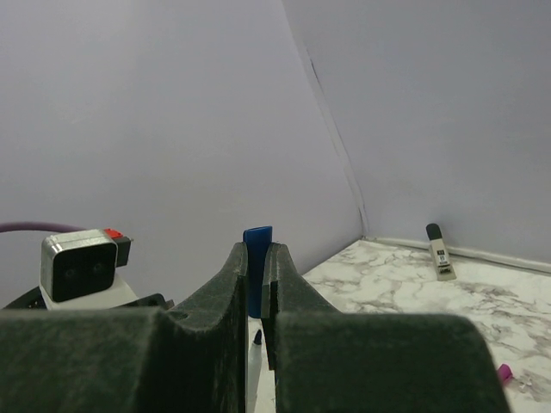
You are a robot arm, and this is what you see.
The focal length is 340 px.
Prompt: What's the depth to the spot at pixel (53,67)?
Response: 59.5 cm

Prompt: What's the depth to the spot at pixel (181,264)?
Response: 73.5 cm

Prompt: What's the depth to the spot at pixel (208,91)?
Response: 73.9 cm

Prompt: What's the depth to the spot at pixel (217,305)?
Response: 8.1 cm

